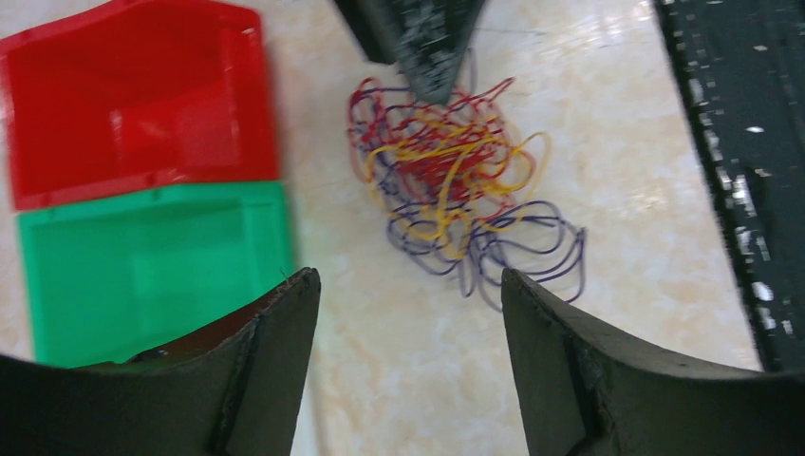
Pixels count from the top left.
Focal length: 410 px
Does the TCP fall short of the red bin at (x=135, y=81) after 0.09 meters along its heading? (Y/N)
Y
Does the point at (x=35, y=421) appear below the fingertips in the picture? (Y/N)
Y
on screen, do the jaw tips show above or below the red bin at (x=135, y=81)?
below
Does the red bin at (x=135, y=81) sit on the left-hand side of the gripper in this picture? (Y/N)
Y
